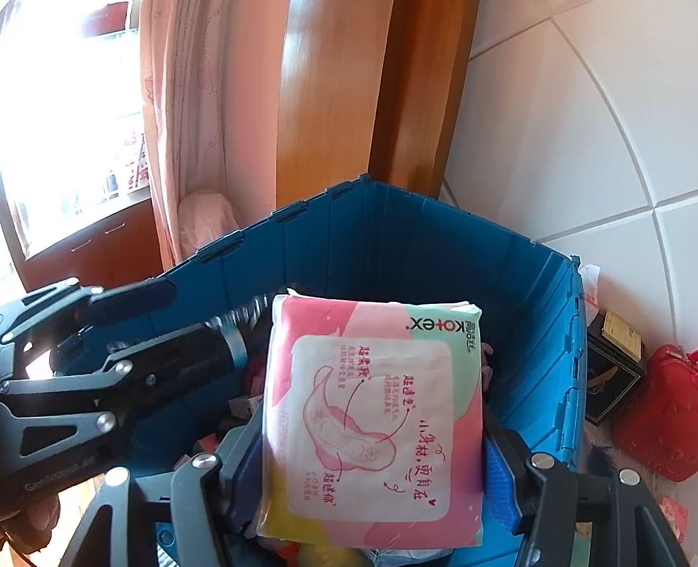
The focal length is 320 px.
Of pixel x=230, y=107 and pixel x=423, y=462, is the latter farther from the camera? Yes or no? No
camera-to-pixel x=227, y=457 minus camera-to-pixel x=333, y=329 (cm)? Roughly -2.1 cm
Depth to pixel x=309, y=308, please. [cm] Roughly 10.0 cm
